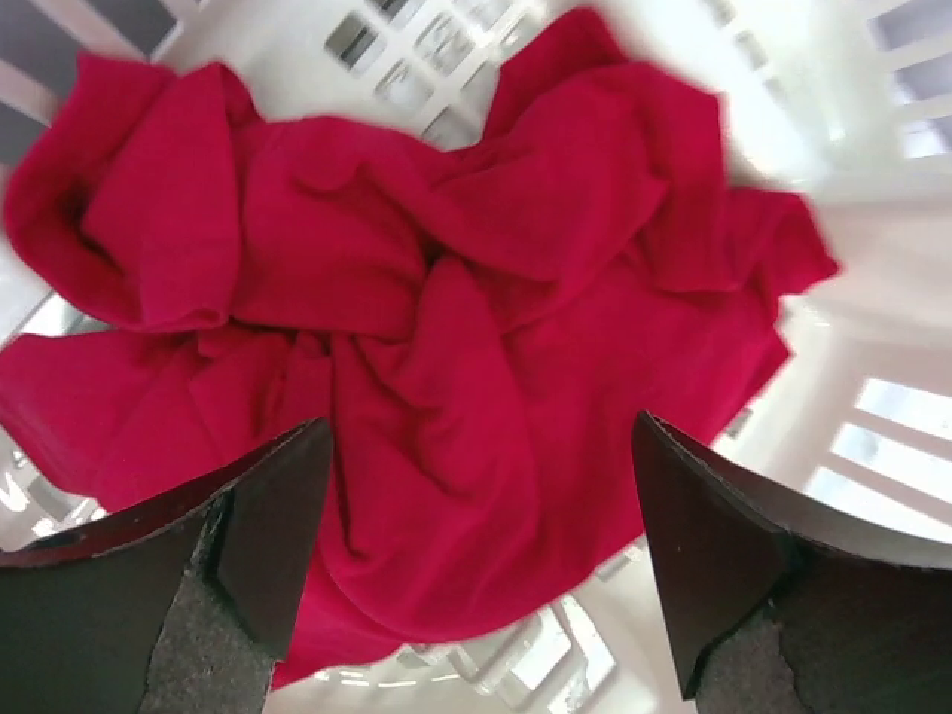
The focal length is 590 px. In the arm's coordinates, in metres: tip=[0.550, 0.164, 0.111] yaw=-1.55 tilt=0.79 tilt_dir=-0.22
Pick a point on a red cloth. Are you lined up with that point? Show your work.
Red cloth: pixel (481, 305)
Going straight down, the gripper lands at: (456, 409)
Gap right in the picture ~ 0.012 m
Gap up in the picture ~ 0.031 m
Picture right, in the arm's axes = (cos(yaw), sin(yaw)) = (cos(-1.55), sin(-1.55)) = (0.021, -1.000)
Picture up, in the arm's axes = (-sin(yaw), cos(yaw)) = (1.000, 0.021)
Move = gap right * picture right + gap up * picture up = 0.012 * (0.021, -1.000) + 0.031 * (1.000, 0.021) = (0.031, -0.011) m
New position = tip + move = (0.550, 0.164) + (0.031, -0.011) = (0.581, 0.153) m
Distance to move = sqrt(0.031**2 + (-0.011)**2) = 0.033 m
Lined up (within 0.02 m)? 0.033 >= 0.02, so no
